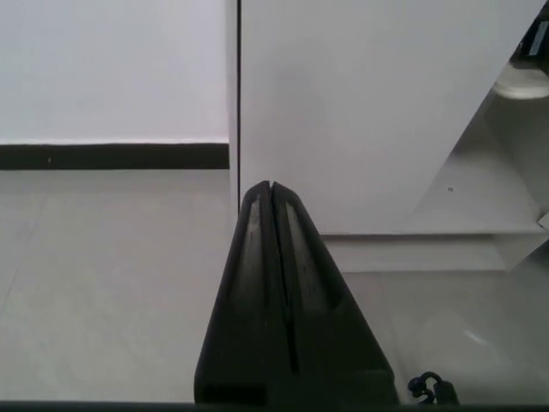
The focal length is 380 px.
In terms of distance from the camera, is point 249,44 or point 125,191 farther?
point 125,191

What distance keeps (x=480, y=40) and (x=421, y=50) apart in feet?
0.18

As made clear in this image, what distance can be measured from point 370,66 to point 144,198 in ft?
1.90

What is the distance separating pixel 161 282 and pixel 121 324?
10.4 centimetres

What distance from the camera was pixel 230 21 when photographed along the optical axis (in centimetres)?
33.2

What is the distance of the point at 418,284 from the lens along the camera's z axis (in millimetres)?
756

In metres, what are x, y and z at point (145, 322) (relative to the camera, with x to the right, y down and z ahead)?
(-0.235, 0.211, 0.654)

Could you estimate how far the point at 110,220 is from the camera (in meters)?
0.76

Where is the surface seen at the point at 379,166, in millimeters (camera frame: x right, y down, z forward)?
(134, -51, 502)

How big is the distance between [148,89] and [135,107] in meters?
0.05

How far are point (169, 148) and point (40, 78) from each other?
27.7cm

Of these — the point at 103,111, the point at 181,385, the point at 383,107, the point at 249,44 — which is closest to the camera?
the point at 249,44

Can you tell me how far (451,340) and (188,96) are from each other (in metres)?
0.67

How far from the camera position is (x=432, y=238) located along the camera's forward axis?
0.77 m

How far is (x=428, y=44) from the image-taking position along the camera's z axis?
0.38 metres

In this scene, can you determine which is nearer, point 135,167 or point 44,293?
point 44,293

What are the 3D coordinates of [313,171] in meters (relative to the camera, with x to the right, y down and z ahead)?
(0.050, -0.046, 0.502)

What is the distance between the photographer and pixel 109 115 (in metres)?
0.73

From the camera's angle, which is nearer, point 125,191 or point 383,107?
point 383,107

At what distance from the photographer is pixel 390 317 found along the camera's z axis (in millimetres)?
711

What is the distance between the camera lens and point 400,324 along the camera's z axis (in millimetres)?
704

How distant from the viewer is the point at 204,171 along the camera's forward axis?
863 millimetres

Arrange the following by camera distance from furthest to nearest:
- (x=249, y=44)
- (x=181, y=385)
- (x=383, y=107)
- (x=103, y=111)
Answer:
(x=103, y=111) → (x=181, y=385) → (x=383, y=107) → (x=249, y=44)
